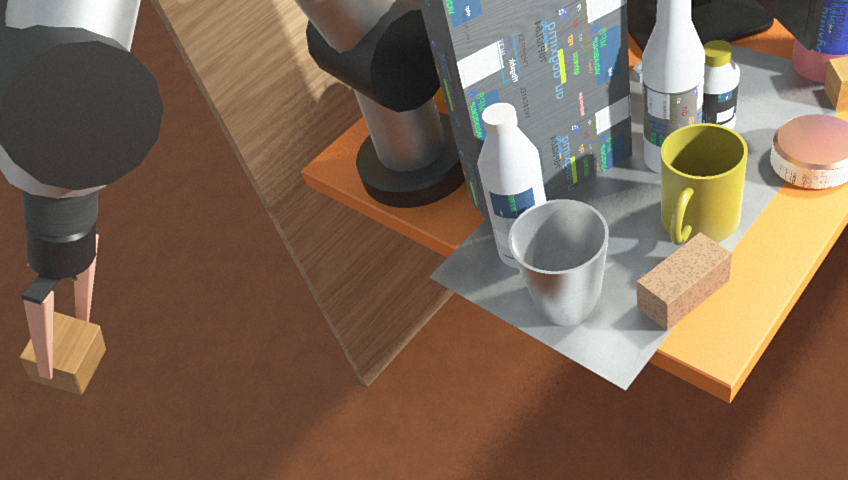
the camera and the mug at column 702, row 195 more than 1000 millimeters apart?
no
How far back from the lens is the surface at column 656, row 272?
Its depth is about 714 millimeters.
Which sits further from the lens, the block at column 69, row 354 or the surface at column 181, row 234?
Looks like the surface at column 181, row 234.
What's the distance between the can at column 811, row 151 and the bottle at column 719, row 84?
About 117 millimeters apart.
